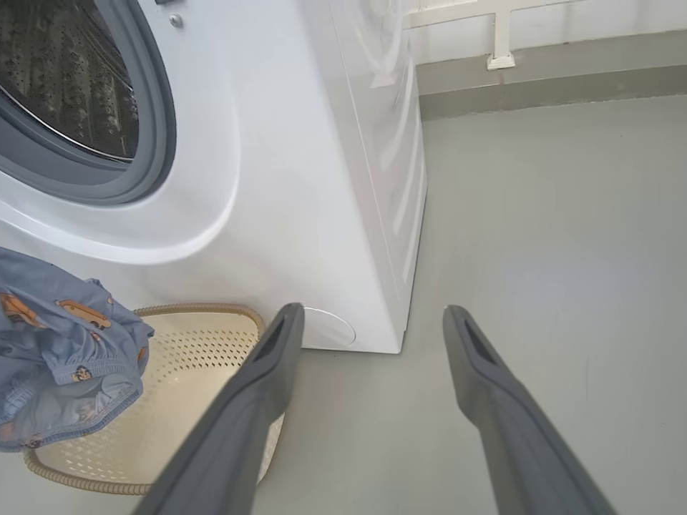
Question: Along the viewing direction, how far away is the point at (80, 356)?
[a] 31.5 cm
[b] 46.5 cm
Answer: [a] 31.5 cm

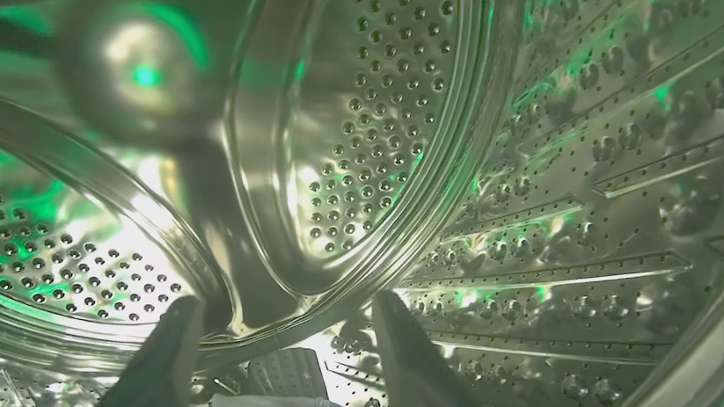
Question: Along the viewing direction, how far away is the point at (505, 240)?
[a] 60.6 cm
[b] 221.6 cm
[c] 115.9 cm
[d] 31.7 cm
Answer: [d] 31.7 cm

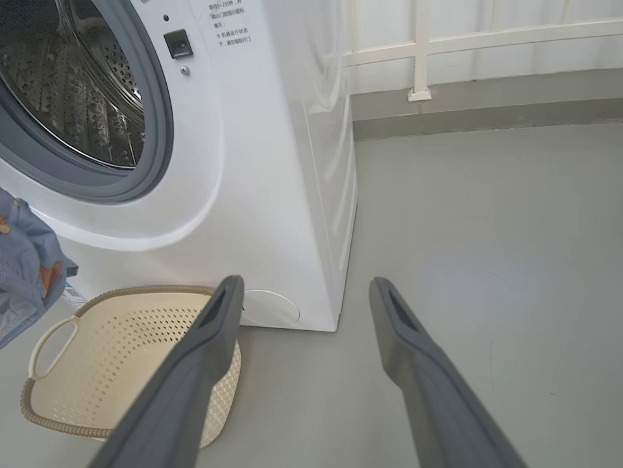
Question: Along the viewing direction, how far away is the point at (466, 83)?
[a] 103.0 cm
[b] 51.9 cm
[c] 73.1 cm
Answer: [a] 103.0 cm

